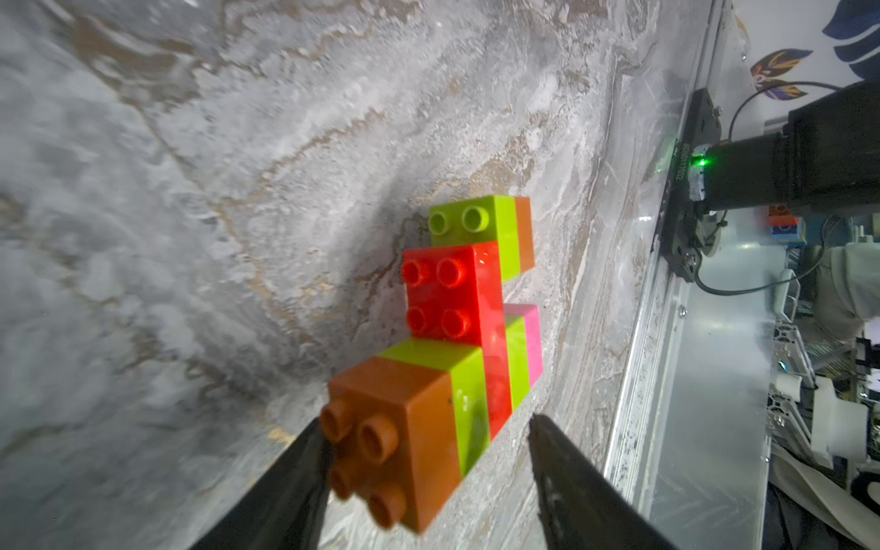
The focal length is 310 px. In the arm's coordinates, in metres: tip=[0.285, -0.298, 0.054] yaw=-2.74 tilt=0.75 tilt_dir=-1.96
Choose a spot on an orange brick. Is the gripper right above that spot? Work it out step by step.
Orange brick: at (404, 419)
Where the gripper would land: (433, 434)
Offset right in the image ~ -0.019 m
Offset up in the image ~ 0.016 m
Image right, in the arm's axes = (cos(yaw), sin(yaw)) = (cos(-2.74), sin(-2.74)) = (-0.920, -0.391)
Image up, in the arm's axes = (-sin(yaw), cos(yaw)) = (0.391, -0.920)
Move = offset right * image right + offset up * image up = -0.019 * (-0.920, -0.391) + 0.016 * (0.391, -0.920) = (0.024, -0.007) m
New position = tip + move = (0.285, -0.298) + (0.024, -0.007) = (0.309, -0.305) m
Distance to move = sqrt(0.024**2 + (-0.007)**2) = 0.025 m
Lined up (within 0.02 m)? 0.025 >= 0.02, so no
